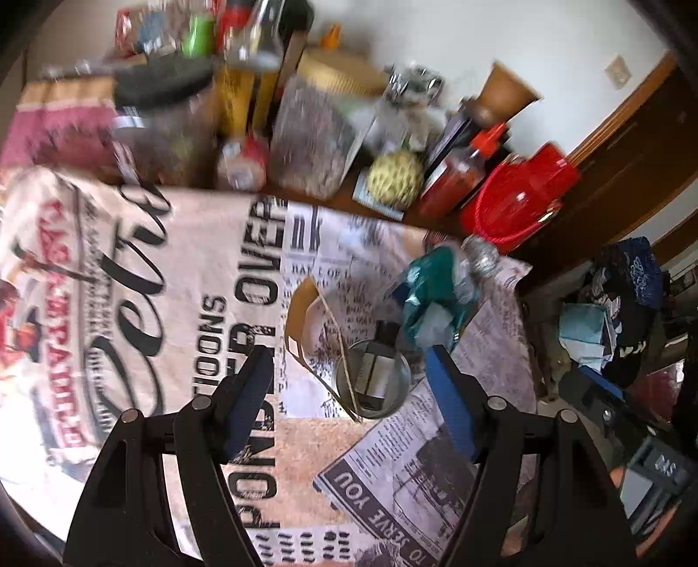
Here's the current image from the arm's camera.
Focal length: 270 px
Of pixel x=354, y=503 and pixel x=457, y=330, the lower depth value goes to pixel x=354, y=503.
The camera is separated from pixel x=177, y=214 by 210 mm.
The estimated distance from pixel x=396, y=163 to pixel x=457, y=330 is 202 mm.
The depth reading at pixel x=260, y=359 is 102 mm.
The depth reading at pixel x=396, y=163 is 288 mm.
